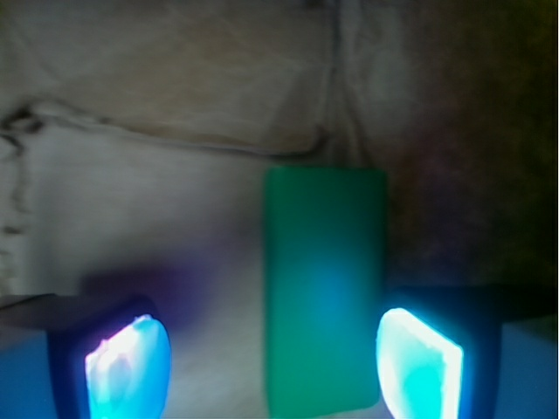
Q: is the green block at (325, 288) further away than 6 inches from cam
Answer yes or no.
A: no
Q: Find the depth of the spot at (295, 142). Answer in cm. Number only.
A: 7.9
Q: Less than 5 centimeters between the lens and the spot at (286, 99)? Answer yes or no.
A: no
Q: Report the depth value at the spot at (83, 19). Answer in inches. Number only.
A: 2.9
